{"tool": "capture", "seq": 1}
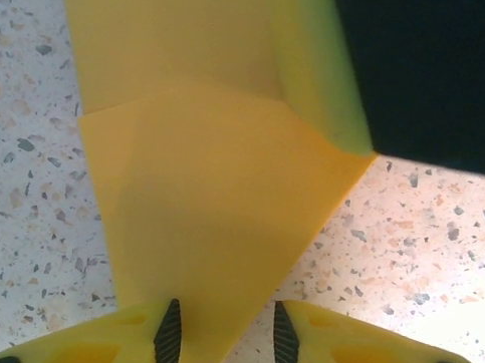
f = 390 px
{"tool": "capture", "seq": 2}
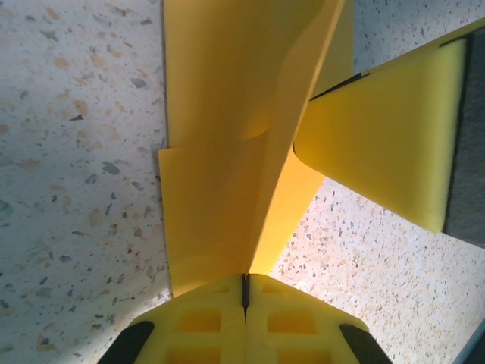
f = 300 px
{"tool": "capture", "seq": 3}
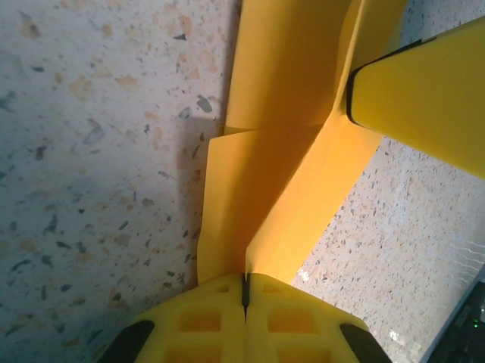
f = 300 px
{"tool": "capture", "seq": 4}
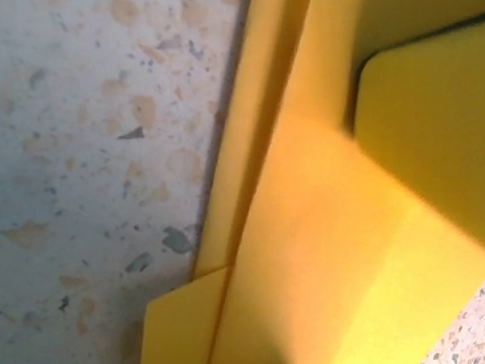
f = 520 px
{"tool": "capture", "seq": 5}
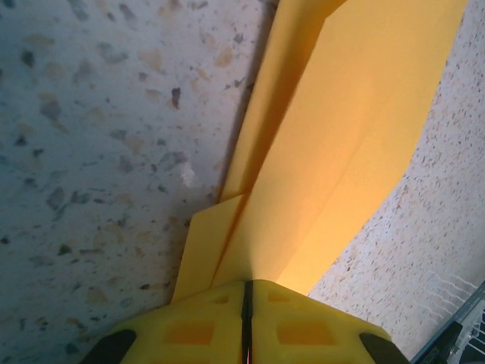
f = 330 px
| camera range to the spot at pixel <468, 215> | 9.7 inches. |
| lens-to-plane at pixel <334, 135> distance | 3.6 inches. |
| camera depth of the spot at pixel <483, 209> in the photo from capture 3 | 13.4 inches. |
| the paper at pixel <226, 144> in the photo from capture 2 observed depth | 4.1 inches. |
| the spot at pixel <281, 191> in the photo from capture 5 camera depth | 3.3 inches. |
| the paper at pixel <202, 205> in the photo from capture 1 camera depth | 4.0 inches. |
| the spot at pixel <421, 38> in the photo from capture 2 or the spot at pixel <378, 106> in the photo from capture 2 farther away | The spot at pixel <421, 38> in the photo from capture 2. |
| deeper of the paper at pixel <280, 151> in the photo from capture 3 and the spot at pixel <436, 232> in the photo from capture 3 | The spot at pixel <436, 232> in the photo from capture 3. |
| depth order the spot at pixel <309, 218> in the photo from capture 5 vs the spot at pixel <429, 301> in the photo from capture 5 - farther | The spot at pixel <429, 301> in the photo from capture 5. |
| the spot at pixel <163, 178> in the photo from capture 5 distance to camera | 2.5 inches. |
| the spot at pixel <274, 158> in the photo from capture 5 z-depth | 3.1 inches. |
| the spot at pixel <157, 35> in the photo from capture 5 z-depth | 2.1 inches. |
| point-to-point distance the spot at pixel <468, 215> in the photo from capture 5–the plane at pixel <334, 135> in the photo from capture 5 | 8.6 inches. |
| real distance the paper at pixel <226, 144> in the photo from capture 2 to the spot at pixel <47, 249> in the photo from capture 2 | 2.4 inches. |
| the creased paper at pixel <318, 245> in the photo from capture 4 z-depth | 3.4 inches. |
